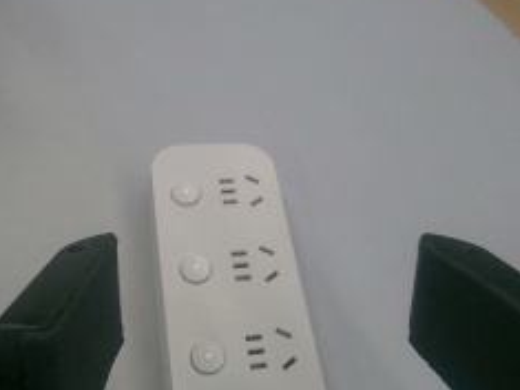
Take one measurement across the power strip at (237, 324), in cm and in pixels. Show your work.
Real span ≈ 6.8 cm
Edges: (164, 332), (309, 318)
Apparent span = sqrt((309 - 164)^2 + (332 - 318)^2) = 146 px
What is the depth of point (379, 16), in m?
0.397
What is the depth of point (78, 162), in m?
0.283
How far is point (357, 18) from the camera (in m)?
0.391
